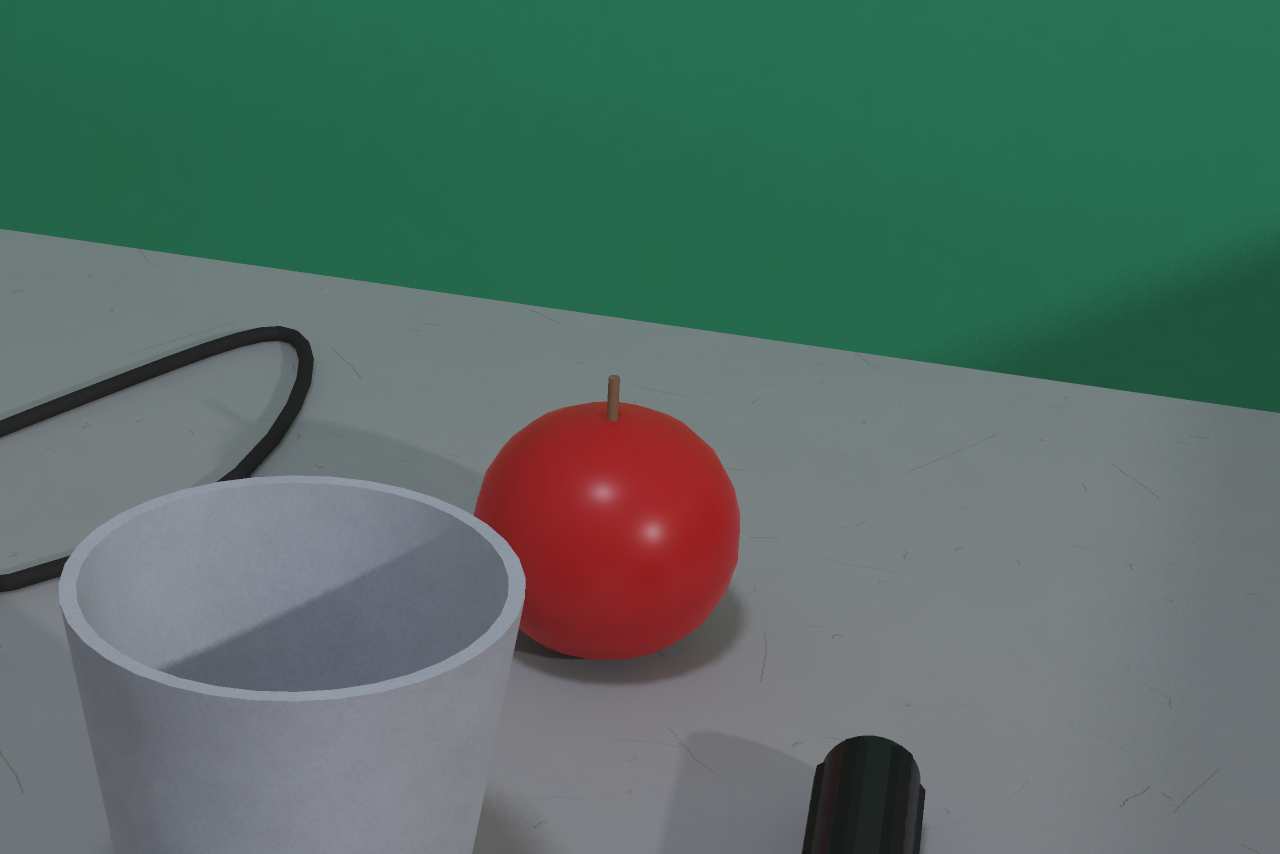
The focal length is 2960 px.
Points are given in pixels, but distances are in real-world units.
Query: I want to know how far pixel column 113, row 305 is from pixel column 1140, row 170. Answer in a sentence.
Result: Measured point to point, pixel column 113, row 305 and pixel column 1140, row 170 are 12.1 in apart.
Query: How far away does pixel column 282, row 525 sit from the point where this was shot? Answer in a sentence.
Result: Looking through the camera, pixel column 282, row 525 is about 21.9 in away.
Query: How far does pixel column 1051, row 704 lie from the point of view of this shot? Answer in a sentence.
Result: The distance from the camera to pixel column 1051, row 704 is 25.8 in.
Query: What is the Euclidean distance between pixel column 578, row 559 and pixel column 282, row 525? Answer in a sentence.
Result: Measured in 3D, the distance from pixel column 578, row 559 to pixel column 282, row 525 is 3.7 in.
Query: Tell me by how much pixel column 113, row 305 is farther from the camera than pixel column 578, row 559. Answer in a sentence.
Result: How much farther pixel column 113, row 305 is than pixel column 578, row 559 from the camera: 7.6 in.
